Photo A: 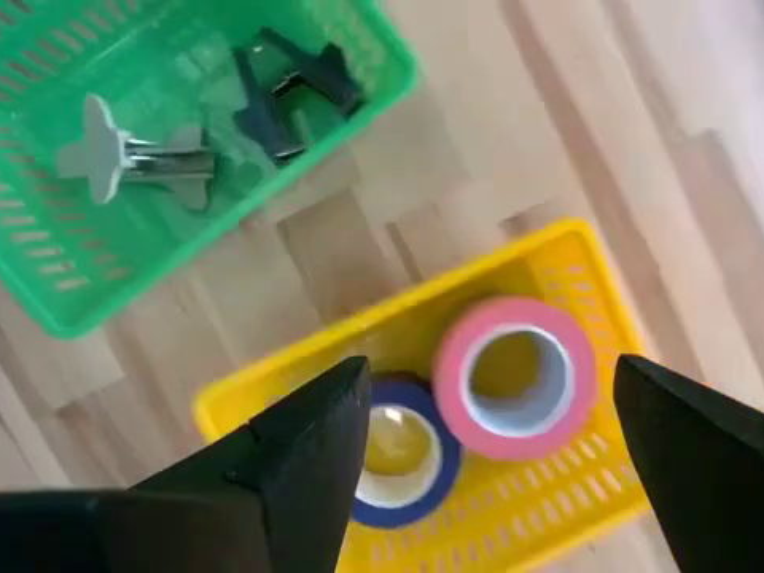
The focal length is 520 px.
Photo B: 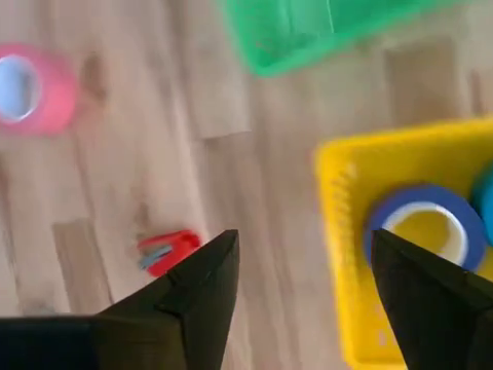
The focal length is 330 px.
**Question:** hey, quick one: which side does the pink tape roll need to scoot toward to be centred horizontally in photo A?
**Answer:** left

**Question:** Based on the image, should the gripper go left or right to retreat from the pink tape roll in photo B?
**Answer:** right

